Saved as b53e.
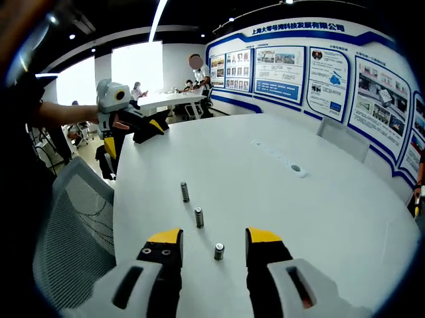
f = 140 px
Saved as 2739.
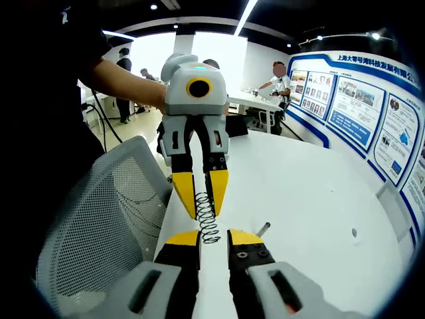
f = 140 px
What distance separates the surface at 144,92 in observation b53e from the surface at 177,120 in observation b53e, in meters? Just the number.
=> 1.79
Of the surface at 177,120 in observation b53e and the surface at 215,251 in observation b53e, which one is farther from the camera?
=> surface at 177,120 in observation b53e
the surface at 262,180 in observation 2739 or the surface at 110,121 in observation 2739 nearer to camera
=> surface at 262,180 in observation 2739
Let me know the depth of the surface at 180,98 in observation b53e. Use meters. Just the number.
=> 2.09
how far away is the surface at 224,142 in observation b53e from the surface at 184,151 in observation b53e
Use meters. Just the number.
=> 0.18
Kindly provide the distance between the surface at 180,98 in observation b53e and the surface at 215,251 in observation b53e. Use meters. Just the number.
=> 2.35
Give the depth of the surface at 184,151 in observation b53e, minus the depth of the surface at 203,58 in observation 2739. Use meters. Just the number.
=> -2.92
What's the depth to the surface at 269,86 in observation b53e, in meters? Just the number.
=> 2.23
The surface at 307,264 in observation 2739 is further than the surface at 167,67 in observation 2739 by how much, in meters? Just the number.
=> 0.07
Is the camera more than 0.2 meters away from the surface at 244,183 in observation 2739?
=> Yes.
